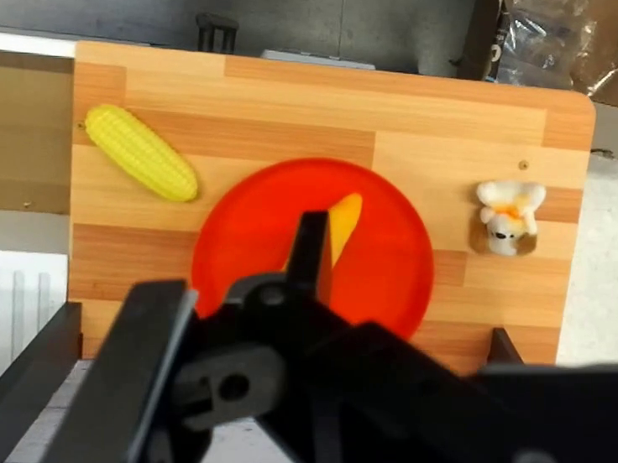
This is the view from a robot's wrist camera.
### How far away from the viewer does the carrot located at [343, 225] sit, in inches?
I'd say 17.7 in.

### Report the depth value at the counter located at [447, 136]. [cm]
Looks like 47.5 cm.

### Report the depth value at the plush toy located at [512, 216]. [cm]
It's roughly 44.8 cm from the lens.

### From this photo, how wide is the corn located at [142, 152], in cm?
Approximately 3.4 cm.

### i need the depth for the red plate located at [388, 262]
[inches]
The depth is 18.9 in.

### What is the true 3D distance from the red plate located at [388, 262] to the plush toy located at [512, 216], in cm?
Just about 10.3 cm.

